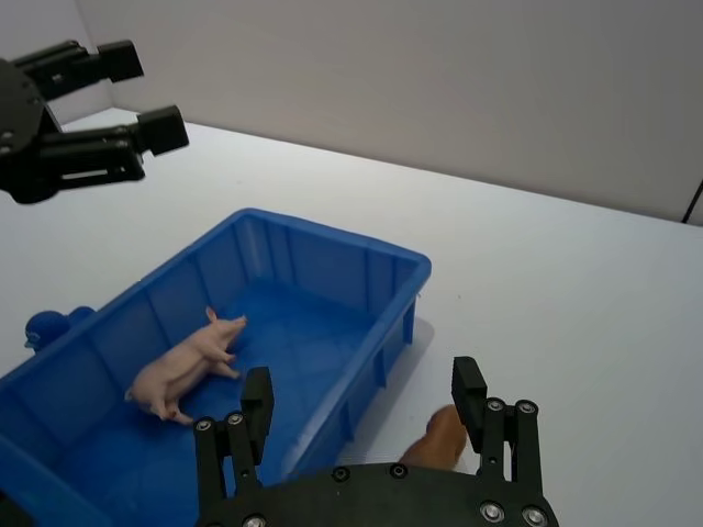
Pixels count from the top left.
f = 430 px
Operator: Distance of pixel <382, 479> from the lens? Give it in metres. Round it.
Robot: 0.11 metres
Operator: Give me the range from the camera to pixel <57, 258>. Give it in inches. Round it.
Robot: 18 inches
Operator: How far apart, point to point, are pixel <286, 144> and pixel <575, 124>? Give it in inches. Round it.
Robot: 15 inches
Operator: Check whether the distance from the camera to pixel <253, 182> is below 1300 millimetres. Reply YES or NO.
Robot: YES
